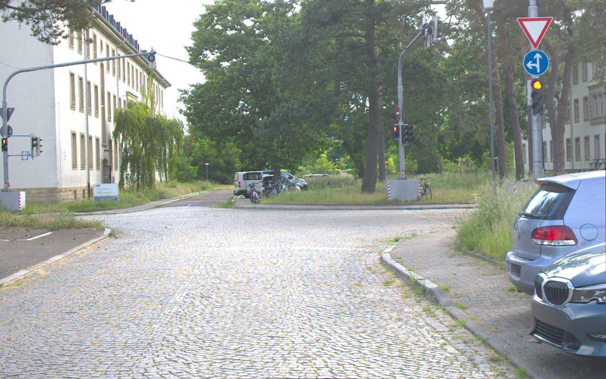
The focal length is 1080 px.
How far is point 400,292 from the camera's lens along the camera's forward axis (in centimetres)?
1426

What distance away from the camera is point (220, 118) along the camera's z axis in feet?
222

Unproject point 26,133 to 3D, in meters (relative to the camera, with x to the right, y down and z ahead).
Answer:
(-14.68, -2.76, 57.82)

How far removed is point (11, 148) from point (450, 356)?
51.5m

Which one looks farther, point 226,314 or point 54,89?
point 54,89

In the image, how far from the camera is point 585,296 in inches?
306

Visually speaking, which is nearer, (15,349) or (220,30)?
(15,349)

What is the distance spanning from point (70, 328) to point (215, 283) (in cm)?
441

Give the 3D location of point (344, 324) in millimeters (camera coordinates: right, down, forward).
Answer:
(442, 1400, 11014)

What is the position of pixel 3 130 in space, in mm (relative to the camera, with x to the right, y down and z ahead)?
(-15892, -2919, 57853)

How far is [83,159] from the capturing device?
208 ft

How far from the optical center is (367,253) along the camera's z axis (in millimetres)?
21136

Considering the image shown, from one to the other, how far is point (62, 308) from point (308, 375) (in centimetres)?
569

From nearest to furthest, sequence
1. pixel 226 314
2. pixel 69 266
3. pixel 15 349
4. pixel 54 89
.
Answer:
1. pixel 15 349
2. pixel 226 314
3. pixel 69 266
4. pixel 54 89

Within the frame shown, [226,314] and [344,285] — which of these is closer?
[226,314]

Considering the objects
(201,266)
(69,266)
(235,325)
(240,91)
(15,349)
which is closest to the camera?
(15,349)

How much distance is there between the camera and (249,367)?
28.1 feet

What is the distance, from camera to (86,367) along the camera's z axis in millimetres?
8806

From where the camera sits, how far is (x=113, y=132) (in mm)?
75722

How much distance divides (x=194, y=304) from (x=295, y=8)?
42.8 metres

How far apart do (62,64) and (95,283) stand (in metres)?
43.8

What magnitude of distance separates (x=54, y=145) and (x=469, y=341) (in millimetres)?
50228

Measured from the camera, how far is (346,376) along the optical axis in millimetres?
8189
